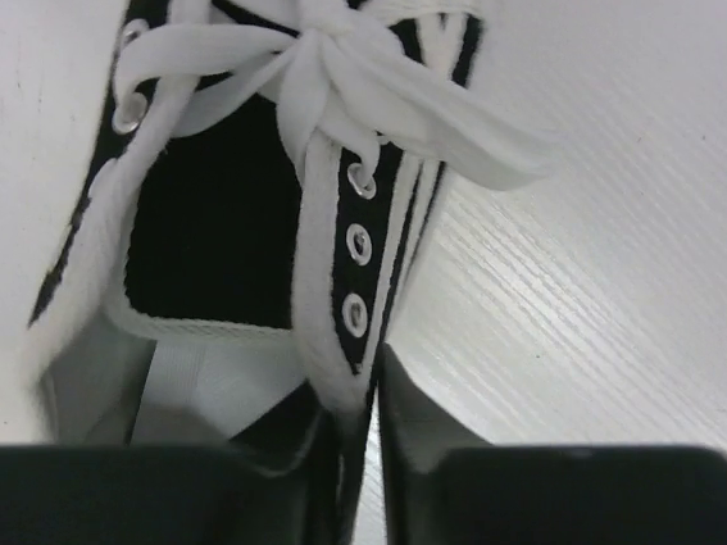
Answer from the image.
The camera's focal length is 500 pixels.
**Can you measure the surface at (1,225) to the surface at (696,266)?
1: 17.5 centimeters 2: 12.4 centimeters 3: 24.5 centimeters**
3

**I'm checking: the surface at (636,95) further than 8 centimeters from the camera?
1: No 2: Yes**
2

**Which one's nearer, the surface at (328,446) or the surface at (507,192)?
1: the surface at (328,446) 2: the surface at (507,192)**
1

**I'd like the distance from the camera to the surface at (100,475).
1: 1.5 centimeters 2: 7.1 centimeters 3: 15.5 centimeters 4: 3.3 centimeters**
4

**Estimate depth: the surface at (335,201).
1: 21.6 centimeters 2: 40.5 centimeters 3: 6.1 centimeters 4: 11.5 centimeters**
4

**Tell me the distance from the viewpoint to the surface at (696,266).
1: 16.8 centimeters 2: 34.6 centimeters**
1

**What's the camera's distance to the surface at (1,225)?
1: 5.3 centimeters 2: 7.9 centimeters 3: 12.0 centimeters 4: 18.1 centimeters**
4

